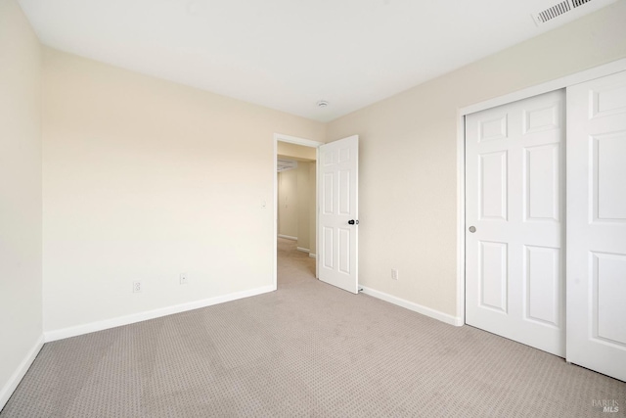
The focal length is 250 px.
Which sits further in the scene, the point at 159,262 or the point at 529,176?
the point at 159,262

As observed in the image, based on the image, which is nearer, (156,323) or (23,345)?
(23,345)

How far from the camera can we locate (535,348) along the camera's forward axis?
6.86 feet

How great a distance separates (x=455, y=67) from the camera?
245 centimetres

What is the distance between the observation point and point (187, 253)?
287 centimetres

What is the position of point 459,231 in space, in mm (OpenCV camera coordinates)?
(1470, 226, 2518)

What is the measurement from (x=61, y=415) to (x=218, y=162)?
2.41 meters

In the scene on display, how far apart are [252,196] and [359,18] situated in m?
2.28

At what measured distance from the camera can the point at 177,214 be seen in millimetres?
2801

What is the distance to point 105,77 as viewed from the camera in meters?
2.42

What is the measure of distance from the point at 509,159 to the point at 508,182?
21 cm

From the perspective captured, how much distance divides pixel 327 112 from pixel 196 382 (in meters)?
3.38

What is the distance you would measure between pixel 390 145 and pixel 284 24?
1.81 metres

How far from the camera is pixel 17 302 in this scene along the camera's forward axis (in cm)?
168

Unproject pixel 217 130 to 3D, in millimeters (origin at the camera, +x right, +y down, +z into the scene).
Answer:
(-1167, -958, 3066)

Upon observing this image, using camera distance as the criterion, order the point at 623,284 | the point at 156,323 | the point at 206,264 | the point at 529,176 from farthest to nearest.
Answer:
1. the point at 206,264
2. the point at 156,323
3. the point at 529,176
4. the point at 623,284

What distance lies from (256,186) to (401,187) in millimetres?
1864

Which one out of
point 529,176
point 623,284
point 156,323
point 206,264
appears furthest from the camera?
point 206,264

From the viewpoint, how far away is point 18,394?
1.57m

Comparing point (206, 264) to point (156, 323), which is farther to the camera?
point (206, 264)

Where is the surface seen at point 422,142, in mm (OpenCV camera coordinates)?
(1215, -741, 2791)

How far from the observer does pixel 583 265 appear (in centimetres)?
183

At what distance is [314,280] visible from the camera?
404 centimetres
